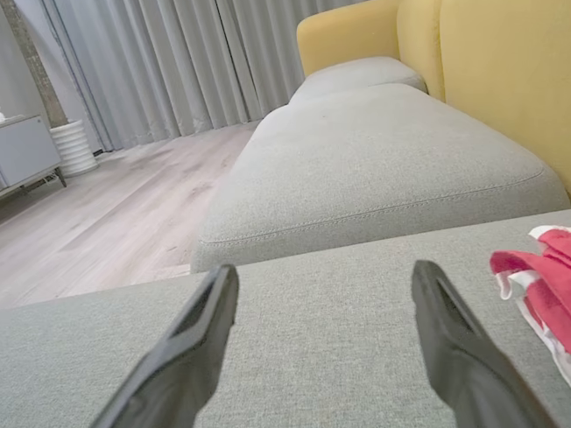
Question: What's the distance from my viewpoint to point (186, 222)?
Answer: 1.733 m

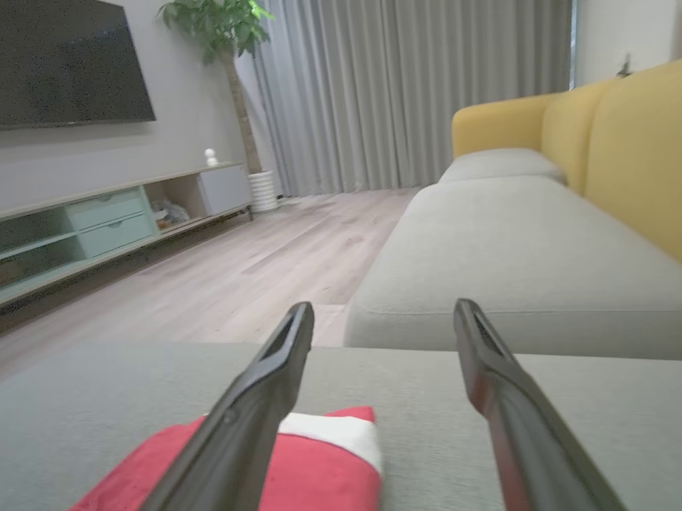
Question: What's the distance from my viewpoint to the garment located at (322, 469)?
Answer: 0.189 m

